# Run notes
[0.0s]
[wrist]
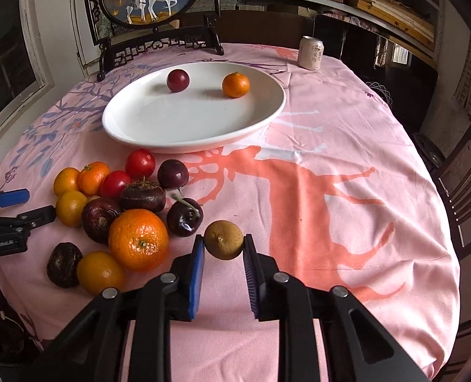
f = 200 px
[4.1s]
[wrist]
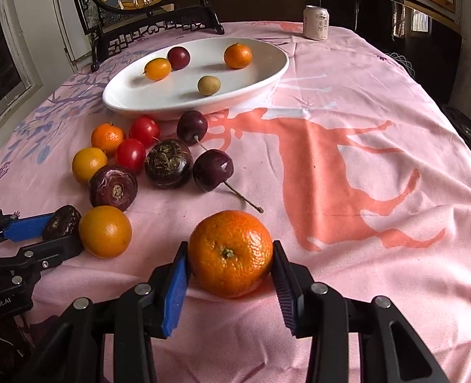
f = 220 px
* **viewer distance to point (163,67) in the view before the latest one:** 38.2 cm
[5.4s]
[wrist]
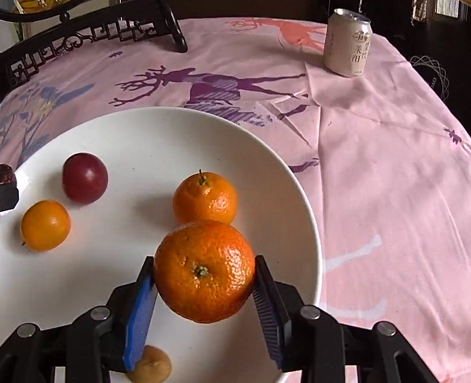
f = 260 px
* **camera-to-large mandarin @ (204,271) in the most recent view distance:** 9.7 cm
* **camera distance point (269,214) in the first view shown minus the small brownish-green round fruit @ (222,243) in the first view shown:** 5.6 cm
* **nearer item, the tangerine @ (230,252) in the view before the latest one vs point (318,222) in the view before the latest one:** the tangerine @ (230,252) in the view before the latest one
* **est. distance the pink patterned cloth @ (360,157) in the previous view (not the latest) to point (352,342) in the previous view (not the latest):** 14.5 cm
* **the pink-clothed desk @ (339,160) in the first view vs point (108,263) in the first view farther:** the pink-clothed desk @ (339,160) in the first view
